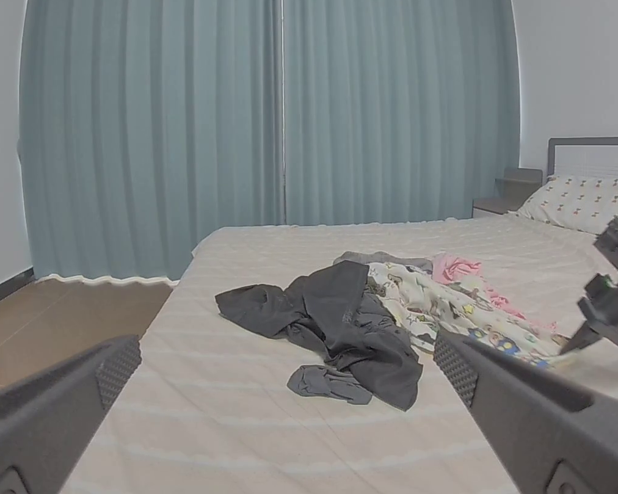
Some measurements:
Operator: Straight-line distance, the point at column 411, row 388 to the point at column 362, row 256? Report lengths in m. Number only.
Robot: 0.400
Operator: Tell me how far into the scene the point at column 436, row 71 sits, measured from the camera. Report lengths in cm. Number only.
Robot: 167.3
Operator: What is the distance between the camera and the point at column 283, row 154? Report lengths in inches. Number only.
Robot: 66.1
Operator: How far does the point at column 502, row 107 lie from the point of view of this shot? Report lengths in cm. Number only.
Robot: 185.2
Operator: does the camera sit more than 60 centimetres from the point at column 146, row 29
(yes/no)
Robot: yes
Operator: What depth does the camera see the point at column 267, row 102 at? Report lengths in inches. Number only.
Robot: 62.6
